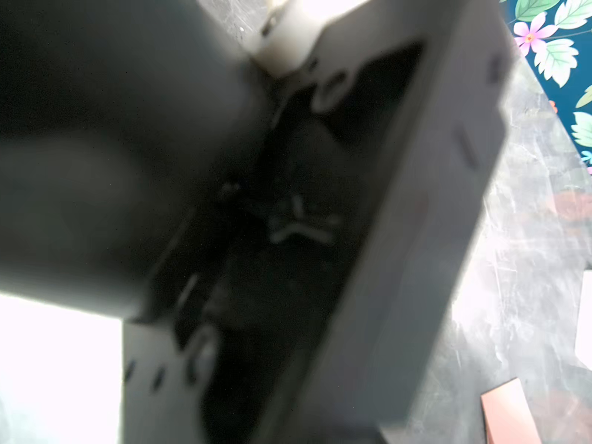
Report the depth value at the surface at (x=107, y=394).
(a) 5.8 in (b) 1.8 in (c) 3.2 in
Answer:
a
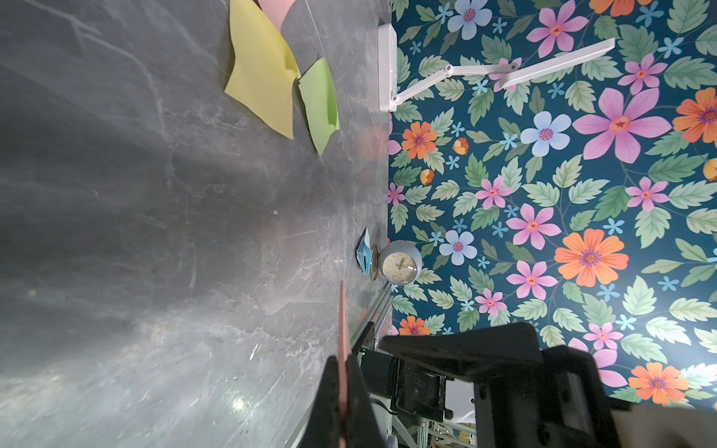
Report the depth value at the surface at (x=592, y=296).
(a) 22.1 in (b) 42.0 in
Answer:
a
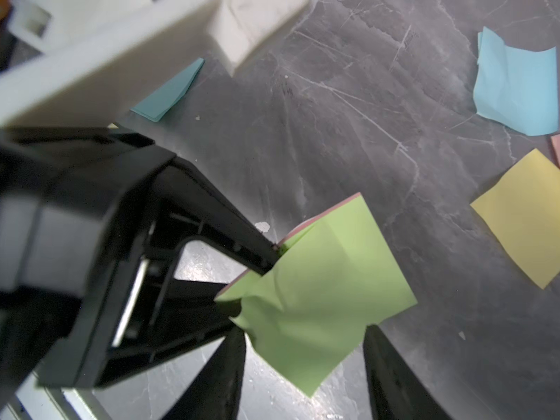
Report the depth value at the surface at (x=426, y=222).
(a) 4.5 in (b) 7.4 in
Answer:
b
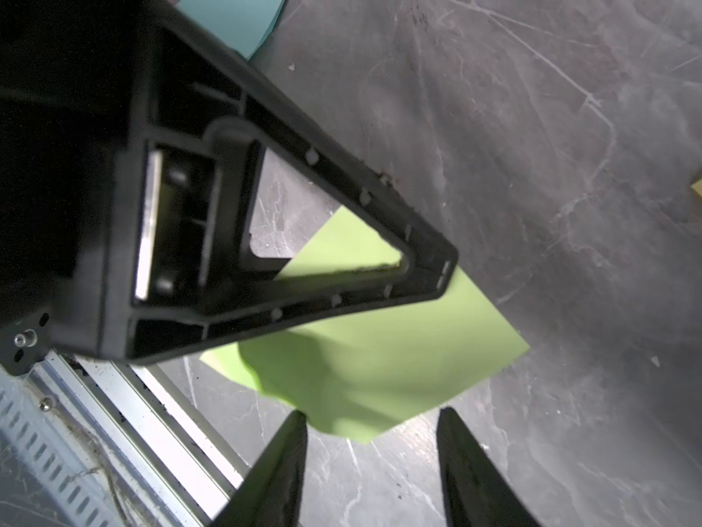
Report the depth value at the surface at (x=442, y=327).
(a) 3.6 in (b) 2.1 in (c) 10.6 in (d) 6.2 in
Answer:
a
